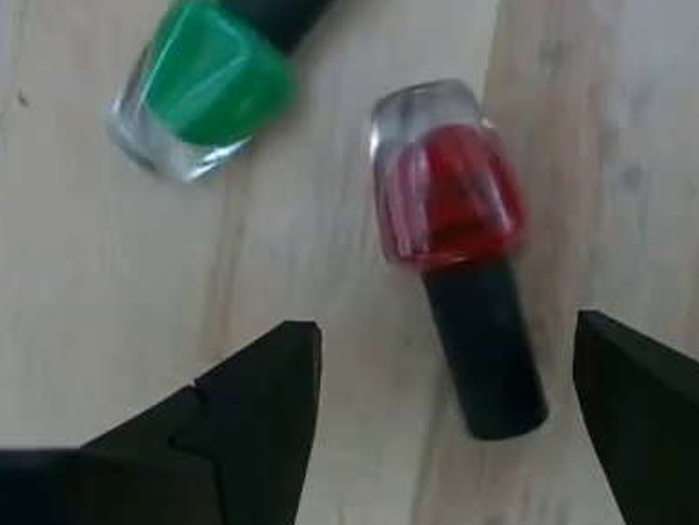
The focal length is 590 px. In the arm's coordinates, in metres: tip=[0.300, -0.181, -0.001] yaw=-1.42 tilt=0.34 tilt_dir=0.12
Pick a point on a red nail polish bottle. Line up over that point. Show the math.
Red nail polish bottle: pixel (457, 250)
Where the gripper would land: (445, 331)
Gap right in the picture ~ 0.001 m
Gap up in the picture ~ 0.016 m
Picture right, in the arm's axes = (cos(yaw), sin(yaw)) = (cos(-1.42), sin(-1.42)) = (0.150, -0.989)
Picture up, in the arm's axes = (-sin(yaw), cos(yaw)) = (0.989, 0.150)
Move = gap right * picture right + gap up * picture up = 0.001 * (0.150, -0.989) + 0.016 * (0.989, 0.150) = (0.016, 0.001) m
Goal = tip + move = (0.300, -0.181) + (0.016, 0.001) = (0.316, -0.180) m
Distance to move = sqrt(0.016**2 + 0.001**2) = 0.016 m
Lined up before moving (within 0.02 m)? 0.016 < 0.02, so yes
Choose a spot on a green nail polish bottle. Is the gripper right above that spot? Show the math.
Green nail polish bottle: pixel (226, 44)
Where the gripper would land: (445, 331)
Gap right in the picture ~ -0.038 m
Gap up in the picture ~ 0.050 m
Picture right, in the arm's axes = (cos(yaw), sin(yaw)) = (cos(-1.42), sin(-1.42)) = (0.150, -0.989)
Picture up, in the arm's axes = (-sin(yaw), cos(yaw)) = (0.989, 0.150)
Move = gap right * picture right + gap up * picture up = -0.038 * (0.150, -0.989) + 0.050 * (0.989, 0.150) = (0.044, 0.045) m
Goal = tip + move = (0.300, -0.181) + (0.044, 0.045) = (0.344, -0.136) m
Distance to move = sqrt(0.044**2 + 0.045**2) = 0.063 m
Lined up (within 0.02 m)? 0.063 >= 0.02, so no
